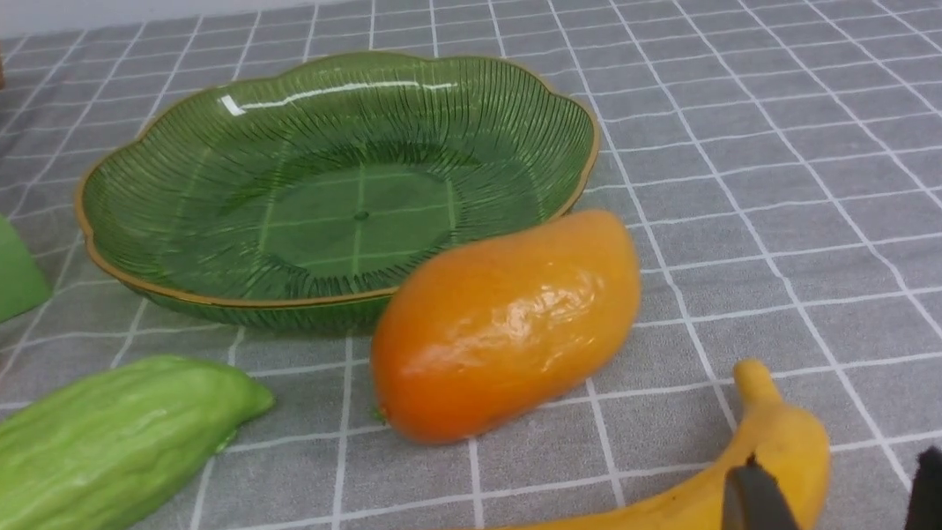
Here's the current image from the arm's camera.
What's the mango's width? (in inches) Tell me briefly.
The mango: about 2.5 in.
What's the depth of the cucumber in this frame? (in inches) Tell me briefly.
The camera is 9.7 in from the cucumber.
Actual length of the mango, please. (in inches) Tell me briefly.
Somewhere around 4.2 in.
Q: distance between the mango at (508,322) and the cucumber at (80,476)? (in inches) Tell me briefly.
About 5.5 in apart.
